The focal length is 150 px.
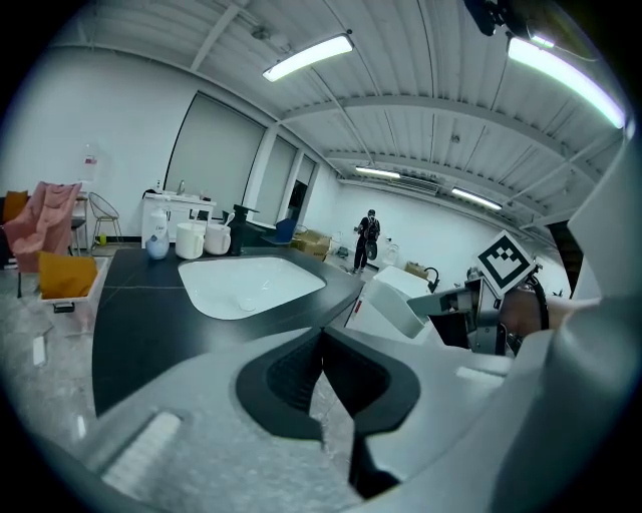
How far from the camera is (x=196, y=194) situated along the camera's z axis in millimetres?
2108

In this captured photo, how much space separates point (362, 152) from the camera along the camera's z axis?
3314 mm

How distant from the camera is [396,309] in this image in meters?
0.206

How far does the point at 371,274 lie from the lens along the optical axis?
400.0 cm

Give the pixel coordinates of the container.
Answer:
(395,305)

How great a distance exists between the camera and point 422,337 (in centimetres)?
124.7

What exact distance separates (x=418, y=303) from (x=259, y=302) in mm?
318

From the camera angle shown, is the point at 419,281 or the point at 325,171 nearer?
the point at 419,281

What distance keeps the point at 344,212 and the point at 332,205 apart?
53.7 cm

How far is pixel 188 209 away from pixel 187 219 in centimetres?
14.4

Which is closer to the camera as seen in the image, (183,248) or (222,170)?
(183,248)

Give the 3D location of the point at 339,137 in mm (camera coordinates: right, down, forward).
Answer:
(465, -2706, 2964)

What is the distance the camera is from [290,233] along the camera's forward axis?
8.420ft

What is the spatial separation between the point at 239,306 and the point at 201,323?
0.089 metres

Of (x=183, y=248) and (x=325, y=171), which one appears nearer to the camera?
(x=183, y=248)

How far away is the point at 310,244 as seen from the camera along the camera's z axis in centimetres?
309.6

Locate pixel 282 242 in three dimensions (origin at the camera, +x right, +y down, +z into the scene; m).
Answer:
(-0.627, -0.193, 2.503)

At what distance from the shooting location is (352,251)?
480.6cm
